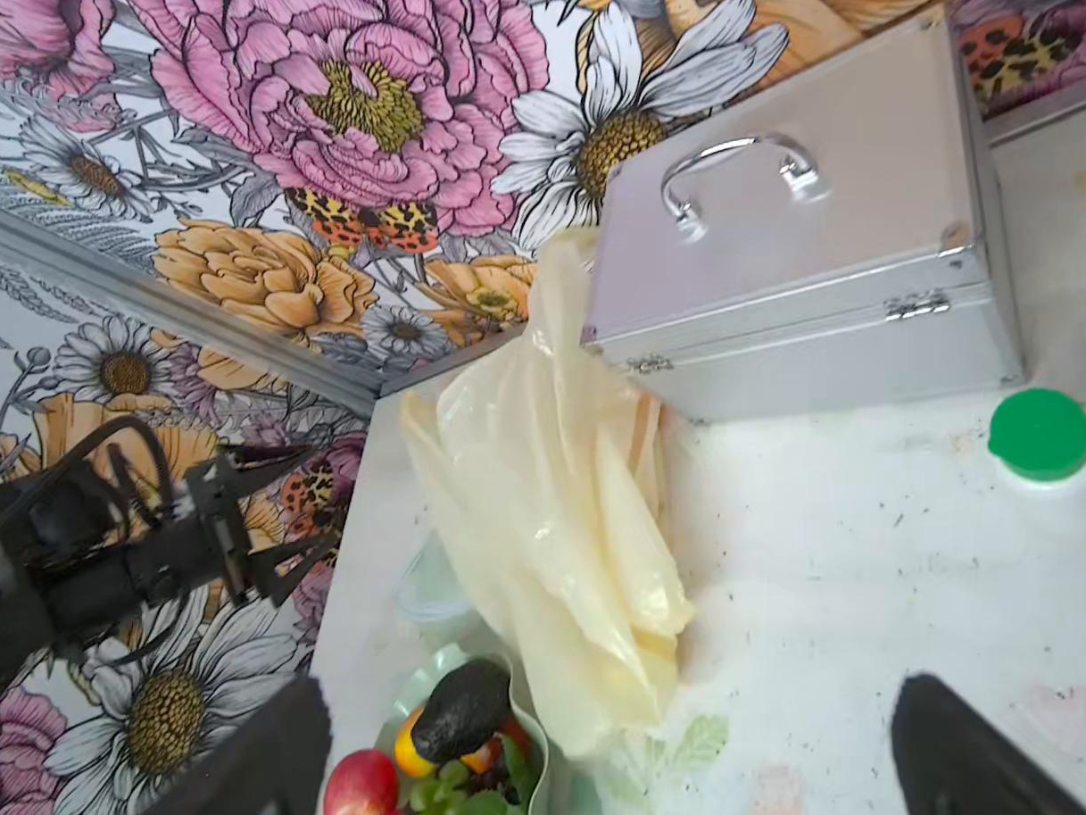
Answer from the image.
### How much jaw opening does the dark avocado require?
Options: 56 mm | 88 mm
56 mm

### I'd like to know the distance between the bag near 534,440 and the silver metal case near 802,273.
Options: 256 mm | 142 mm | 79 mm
256 mm

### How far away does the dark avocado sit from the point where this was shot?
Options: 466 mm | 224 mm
466 mm

